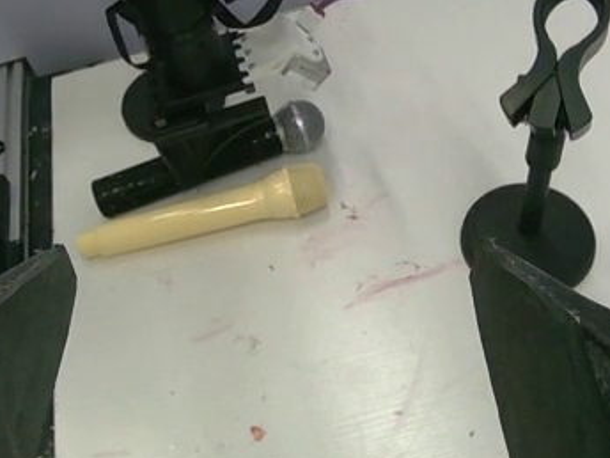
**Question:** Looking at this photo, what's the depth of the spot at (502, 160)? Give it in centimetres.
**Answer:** About 65.6 centimetres

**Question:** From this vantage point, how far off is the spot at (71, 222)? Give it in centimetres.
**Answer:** About 68.6 centimetres

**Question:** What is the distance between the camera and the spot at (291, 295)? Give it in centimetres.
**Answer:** About 60.5 centimetres

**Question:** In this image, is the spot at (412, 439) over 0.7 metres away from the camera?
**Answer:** Nope

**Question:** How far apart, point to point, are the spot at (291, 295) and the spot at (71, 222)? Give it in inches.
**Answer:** About 9.5 inches

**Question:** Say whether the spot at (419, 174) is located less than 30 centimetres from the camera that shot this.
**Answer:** Nope

